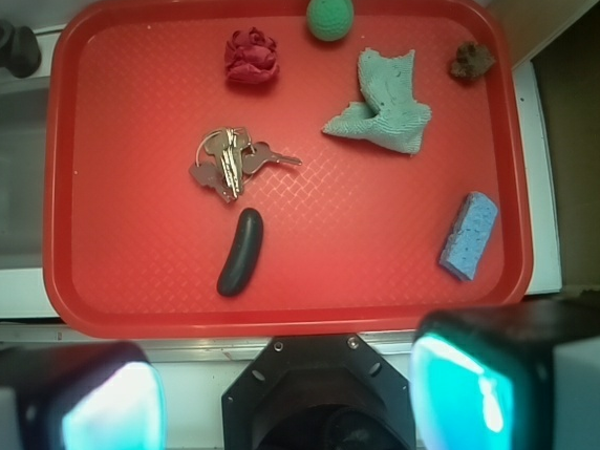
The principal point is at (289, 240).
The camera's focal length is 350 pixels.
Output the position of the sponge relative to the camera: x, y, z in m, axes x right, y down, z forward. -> (0.146, -0.003, 0.276)
